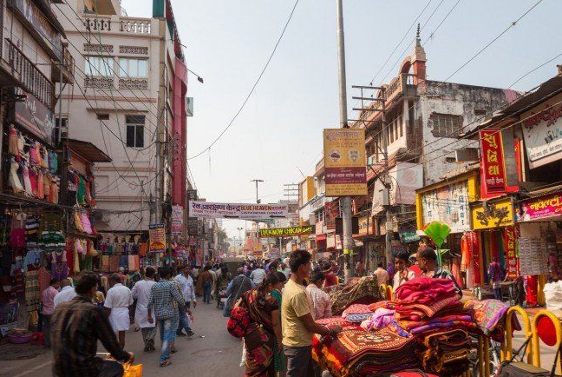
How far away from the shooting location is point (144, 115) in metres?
25.2

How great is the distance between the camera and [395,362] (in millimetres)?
3910

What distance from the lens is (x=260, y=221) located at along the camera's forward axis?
32921 millimetres

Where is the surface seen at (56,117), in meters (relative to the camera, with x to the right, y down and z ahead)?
(-8.54, -2.62, 16.99)

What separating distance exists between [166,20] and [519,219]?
23.8m

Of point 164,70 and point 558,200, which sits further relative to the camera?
point 164,70

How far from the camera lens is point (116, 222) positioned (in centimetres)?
2367

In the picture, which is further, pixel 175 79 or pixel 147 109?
pixel 175 79

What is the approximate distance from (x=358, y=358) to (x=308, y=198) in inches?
1935

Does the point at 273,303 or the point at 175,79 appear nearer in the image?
the point at 273,303

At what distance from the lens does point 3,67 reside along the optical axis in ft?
37.9

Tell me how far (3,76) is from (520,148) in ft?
52.2

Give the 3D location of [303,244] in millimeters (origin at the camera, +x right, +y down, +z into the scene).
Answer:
(3282, 7779, 55470)

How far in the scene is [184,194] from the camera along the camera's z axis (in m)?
35.9

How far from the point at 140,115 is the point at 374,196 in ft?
48.5

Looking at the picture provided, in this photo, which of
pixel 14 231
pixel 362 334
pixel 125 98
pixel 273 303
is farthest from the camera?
pixel 125 98

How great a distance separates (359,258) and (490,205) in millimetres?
18120

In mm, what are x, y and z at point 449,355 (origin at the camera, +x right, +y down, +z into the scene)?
(1680, 1662, 3804)

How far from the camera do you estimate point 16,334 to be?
34.1 feet

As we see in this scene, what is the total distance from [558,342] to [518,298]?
11.6 m

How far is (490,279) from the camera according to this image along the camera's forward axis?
14.5 meters

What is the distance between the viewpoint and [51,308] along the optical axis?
376 inches

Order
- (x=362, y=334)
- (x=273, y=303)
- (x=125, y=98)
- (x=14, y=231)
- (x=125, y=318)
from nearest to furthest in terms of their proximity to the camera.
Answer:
(x=362, y=334) < (x=273, y=303) < (x=125, y=318) < (x=14, y=231) < (x=125, y=98)
